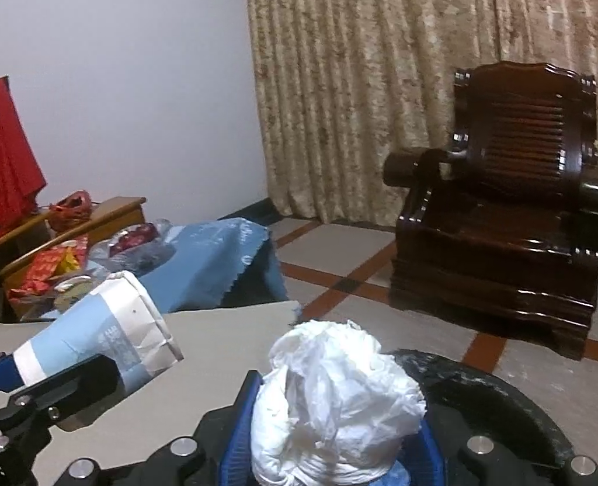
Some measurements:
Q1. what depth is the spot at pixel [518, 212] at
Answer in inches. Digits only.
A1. 50.8

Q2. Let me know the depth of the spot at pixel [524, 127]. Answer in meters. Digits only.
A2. 1.338

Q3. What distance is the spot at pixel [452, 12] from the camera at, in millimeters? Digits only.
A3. 1462

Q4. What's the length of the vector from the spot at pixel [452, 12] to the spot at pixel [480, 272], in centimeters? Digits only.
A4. 137.6

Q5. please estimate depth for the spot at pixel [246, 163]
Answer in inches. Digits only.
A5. 104.8

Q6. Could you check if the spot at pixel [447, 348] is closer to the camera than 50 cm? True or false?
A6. False

